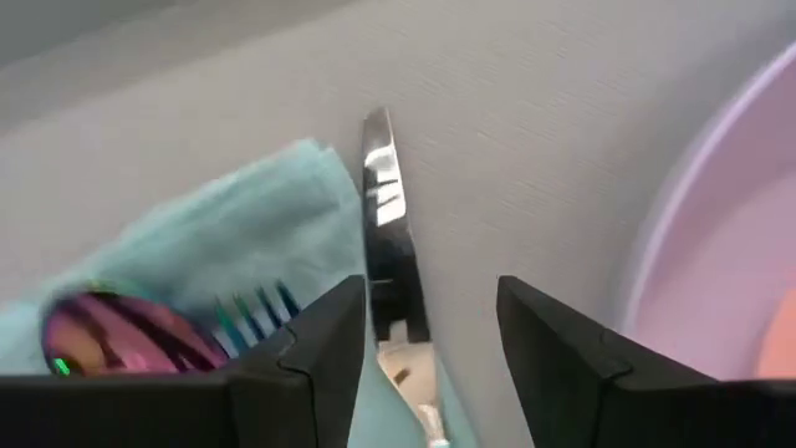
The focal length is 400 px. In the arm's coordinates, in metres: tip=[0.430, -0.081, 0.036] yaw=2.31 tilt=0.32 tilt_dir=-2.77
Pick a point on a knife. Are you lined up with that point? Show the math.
Knife: pixel (407, 360)
Spot straight below the gripper: (420, 277)
Gap right in the picture: about -0.004 m
Gap up in the picture: about -0.030 m
Picture right, in the arm's axes = (cos(yaw), sin(yaw)) = (cos(2.31), sin(2.31)) = (-0.674, 0.739)
Picture up, in the arm's axes = (-sin(yaw), cos(yaw)) = (-0.739, -0.674)
Move = gap right * picture right + gap up * picture up = -0.004 * (-0.674, 0.739) + (-0.030) * (-0.739, -0.674) = (0.025, 0.017) m
New position = tip + move = (0.430, -0.081) + (0.025, 0.017) = (0.455, -0.064) m
Distance to move = sqrt(0.025^2 + 0.017^2) = 0.030 m
Lined up (within 0.02 m)? 0.030 >= 0.02, so no
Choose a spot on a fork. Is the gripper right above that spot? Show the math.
Fork: pixel (230, 327)
Spot straight below the gripper: (420, 277)
Gap right in the picture: about -0.063 m
Gap up in the picture: about -0.014 m
Picture right, in the arm's axes = (cos(yaw), sin(yaw)) = (cos(2.31), sin(2.31)) = (-0.674, 0.739)
Picture up, in the arm's axes = (-sin(yaw), cos(yaw)) = (-0.739, -0.674)
Move = gap right * picture right + gap up * picture up = -0.063 * (-0.674, 0.739) + (-0.014) * (-0.739, -0.674) = (0.053, -0.037) m
New position = tip + move = (0.430, -0.081) + (0.053, -0.037) = (0.483, -0.118) m
Distance to move = sqrt(0.053^2 + (-0.037)^2) = 0.065 m
Lined up (within 0.02 m)? 0.065 >= 0.02, so no
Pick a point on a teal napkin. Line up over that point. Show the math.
Teal napkin: pixel (264, 229)
Spot straight below the gripper: (420, 277)
Gap right in the picture: about -0.051 m
Gap up in the picture: about 0.018 m
Picture right, in the arm's axes = (cos(yaw), sin(yaw)) = (cos(2.31), sin(2.31)) = (-0.674, 0.739)
Picture up, in the arm's axes = (-sin(yaw), cos(yaw)) = (-0.739, -0.674)
Move = gap right * picture right + gap up * picture up = -0.051 * (-0.674, 0.739) + 0.018 * (-0.739, -0.674) = (0.021, -0.050) m
New position = tip + move = (0.430, -0.081) + (0.021, -0.050) = (0.451, -0.131) m
Distance to move = sqrt(0.021^2 + (-0.050)^2) = 0.054 m
Lined up before the move (within 0.02 m)? 0.054 >= 0.02, so no
